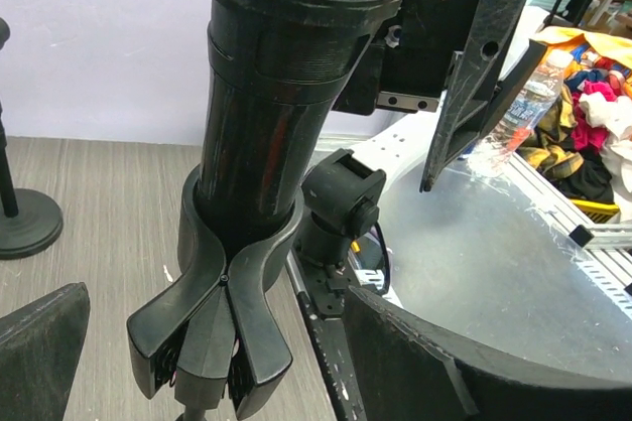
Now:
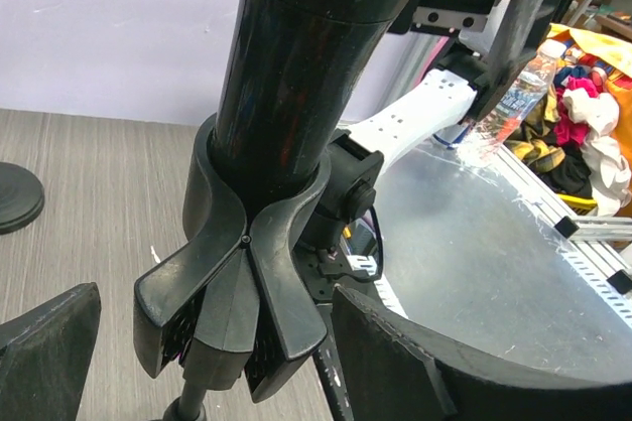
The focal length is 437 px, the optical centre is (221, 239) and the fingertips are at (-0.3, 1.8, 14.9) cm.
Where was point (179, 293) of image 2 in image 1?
[165, 327]
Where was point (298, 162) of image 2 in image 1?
[271, 209]
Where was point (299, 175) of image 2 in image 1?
[275, 217]
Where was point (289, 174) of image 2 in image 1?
[264, 218]
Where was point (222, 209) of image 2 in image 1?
[205, 251]
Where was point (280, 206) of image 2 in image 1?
[256, 248]
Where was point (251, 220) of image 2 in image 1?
[229, 260]
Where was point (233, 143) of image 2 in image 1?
[214, 194]
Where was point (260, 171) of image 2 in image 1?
[237, 217]
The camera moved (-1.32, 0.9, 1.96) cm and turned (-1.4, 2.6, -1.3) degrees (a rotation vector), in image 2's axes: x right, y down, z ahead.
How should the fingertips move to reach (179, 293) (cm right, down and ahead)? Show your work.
Same point in image 1: (165, 327)
Lens distortion: small
With the camera's turn undone = (165, 327) rotated by (1.4, -2.6, 1.3) degrees = (143, 315)
Disparity in x = 143 − 179 = -36 px
Pixels from centre = 143 − 221 = -78 px
Depth = (focal length × move right − pixels from centre × move ahead) / disparity = (437 × (-1.32) − (-78) × 1.96) / (-36) = (-576.84 − (-152.88)) / (-36) = -423.96 / (-36) = 11.8 cm
Right of the camera = (x − centre x) × depth / focal length = (179 − 221) × 11.8 / 437 = -1.1 cm
Down from the camera = (y − centre y) × depth / focal length = (293 − 239) × 11.8 / 437 = 1.5 cm
From the fingertips = (right, down, depth) − fingertips = (-1.1, 1.5, 11.8) − (-0.3, 1.8, 14.9) = (-0.8, -0.3, -3.1) cm
Between the fingers? no
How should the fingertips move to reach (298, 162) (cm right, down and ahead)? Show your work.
Same point in image 1: (271, 209)
Lens distortion: small
With the camera's turn undone = (271, 209) rotated by (1.4, -2.6, 1.3) degrees = (252, 199)
Disparity in x = 252 − 298 = -46 px
Pixels from centre = 252 − 221 = 31 px
Depth = (focal length × move right − pixels from centre × move ahead) / disparity = (437 × (-1.32) − 31 × 1.96) / (-46) = (-576.84 − 60.76) / (-46) = -637.6 / (-46) = 13.9 cm
Right of the camera = (x − centre x) × depth / focal length = (298 − 221) × 13.9 / 437 = 2.4 cm
Down from the camera = (y − centre y) × depth / focal length = (162 − 239) × 13.9 / 437 = -2.4 cm
From the fingertips = (right, down, depth) − fingertips = (2.4, -2.4, 13.9) − (-0.3, 1.8, 14.9) = (2.7, -4.2, -1.0) cm
Between the fingers? no
